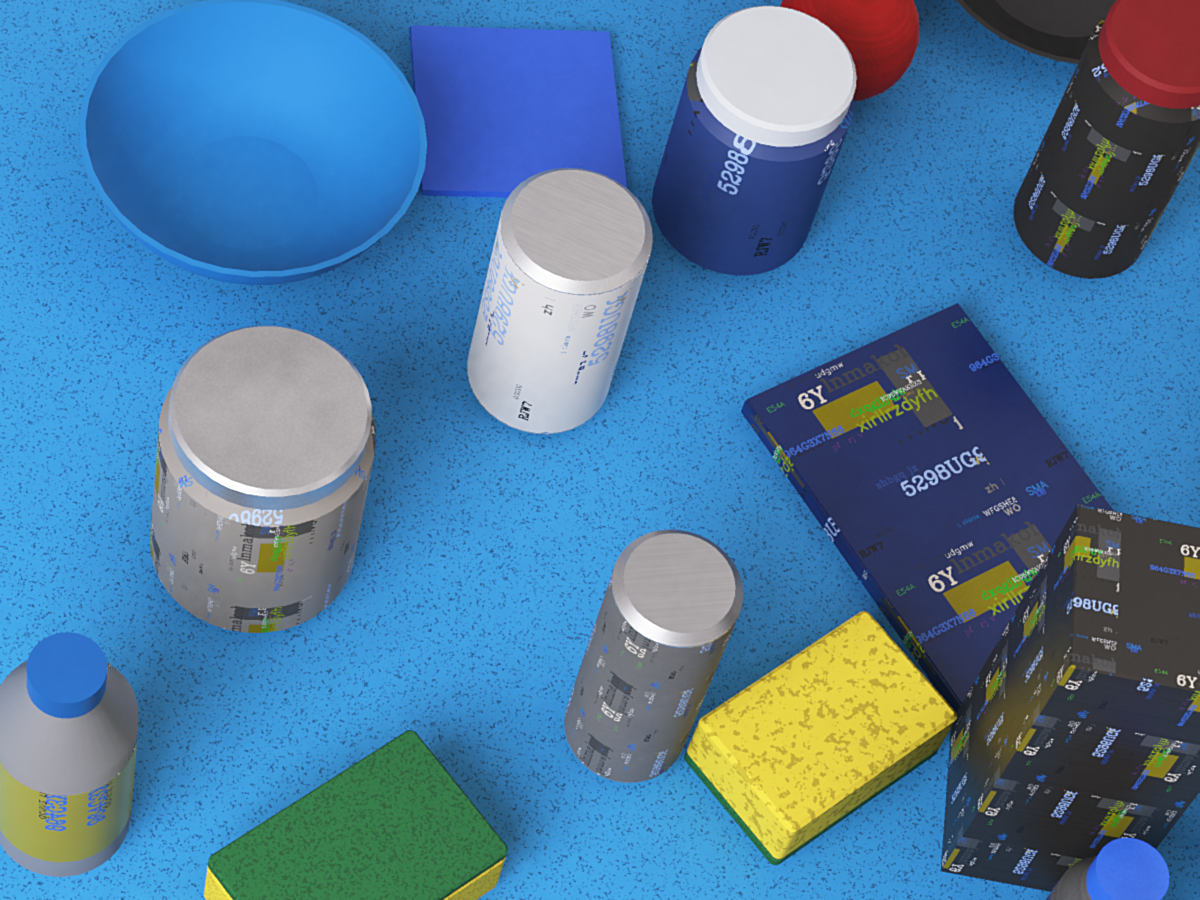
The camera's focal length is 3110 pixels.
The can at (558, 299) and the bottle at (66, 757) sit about 29 centimetres from each other.
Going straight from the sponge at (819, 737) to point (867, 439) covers 17 centimetres.
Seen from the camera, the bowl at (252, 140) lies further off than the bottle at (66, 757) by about 28 centimetres.
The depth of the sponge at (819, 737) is 132 centimetres.
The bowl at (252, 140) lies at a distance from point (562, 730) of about 33 centimetres.
